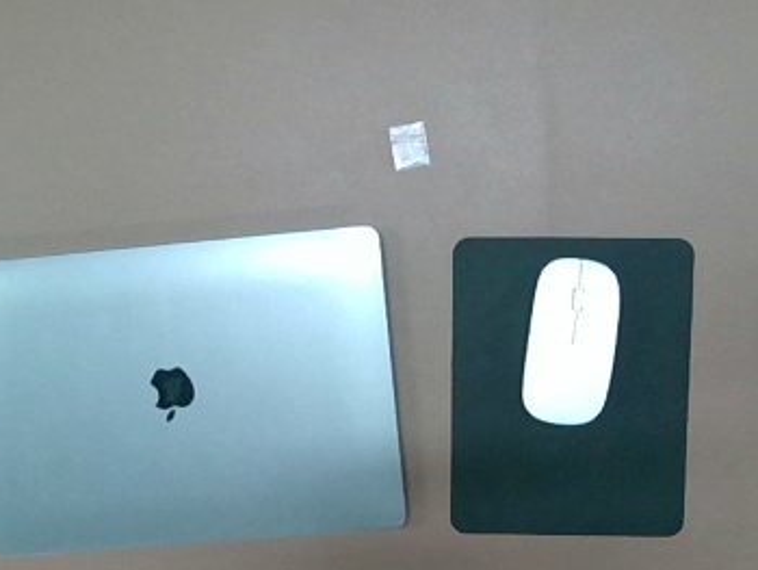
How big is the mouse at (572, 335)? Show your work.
Real size: about 11.6 cm
Opposite edges: (561, 425), (582, 258)
Apparent size = sqrt((582 - 561)^2 + (425 - 258)^2) = 168 px
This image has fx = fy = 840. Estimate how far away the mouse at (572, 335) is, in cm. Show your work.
Distance from the camera = focal length * real size / apparent size = 840 * 11.6 / 168 = 58.0 cm
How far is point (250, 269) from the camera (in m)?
0.57
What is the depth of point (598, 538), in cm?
59.2
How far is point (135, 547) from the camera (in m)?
0.60
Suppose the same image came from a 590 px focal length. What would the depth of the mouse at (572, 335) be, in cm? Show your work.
Distance from the camera = focal length * real size / apparent size = 590 * 11.6 / 168 = 40.7 cm
